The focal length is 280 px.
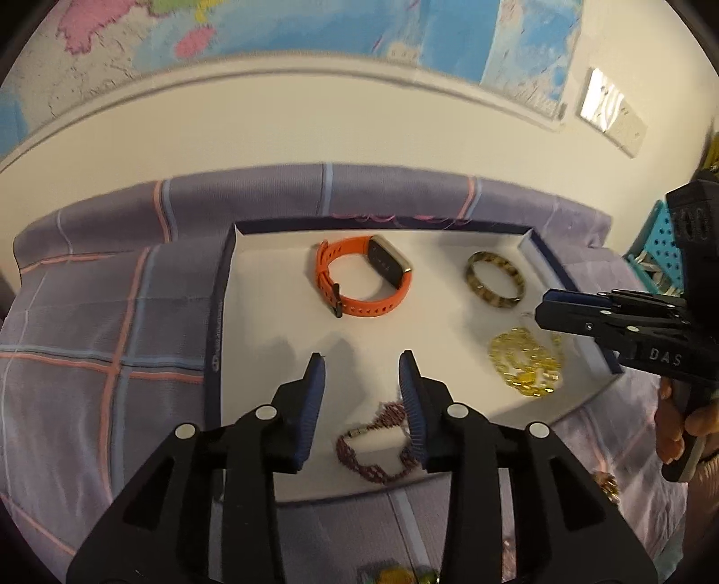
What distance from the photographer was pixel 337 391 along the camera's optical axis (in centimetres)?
14.9

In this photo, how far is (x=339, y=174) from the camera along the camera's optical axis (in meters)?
0.249

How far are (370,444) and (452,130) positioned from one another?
29.4cm

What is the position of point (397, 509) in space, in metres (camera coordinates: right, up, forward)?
(0.018, -0.115, 0.110)

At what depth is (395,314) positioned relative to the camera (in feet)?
0.622

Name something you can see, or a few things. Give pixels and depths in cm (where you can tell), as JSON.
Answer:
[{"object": "watch", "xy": [364, 279], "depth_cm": 20.6}, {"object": "bead bracelet", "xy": [377, 449]}]

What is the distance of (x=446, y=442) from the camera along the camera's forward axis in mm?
68

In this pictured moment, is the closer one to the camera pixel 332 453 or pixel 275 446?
pixel 275 446

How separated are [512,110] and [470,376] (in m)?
0.292

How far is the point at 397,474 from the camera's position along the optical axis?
0.397 ft

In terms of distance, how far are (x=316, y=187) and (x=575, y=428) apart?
308mm

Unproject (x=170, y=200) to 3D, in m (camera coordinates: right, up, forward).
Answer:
(-0.184, 0.086, 0.209)

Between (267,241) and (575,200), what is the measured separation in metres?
0.487

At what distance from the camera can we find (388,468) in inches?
4.87

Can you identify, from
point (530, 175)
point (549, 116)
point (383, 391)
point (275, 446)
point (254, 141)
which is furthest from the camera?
point (530, 175)

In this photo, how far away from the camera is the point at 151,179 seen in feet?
0.677

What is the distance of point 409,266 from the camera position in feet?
0.625

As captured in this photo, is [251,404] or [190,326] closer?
[251,404]
